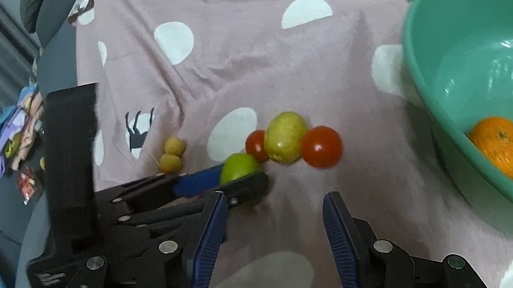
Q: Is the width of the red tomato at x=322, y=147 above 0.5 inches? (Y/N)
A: Y
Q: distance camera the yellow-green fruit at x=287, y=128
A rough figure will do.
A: around 8 inches
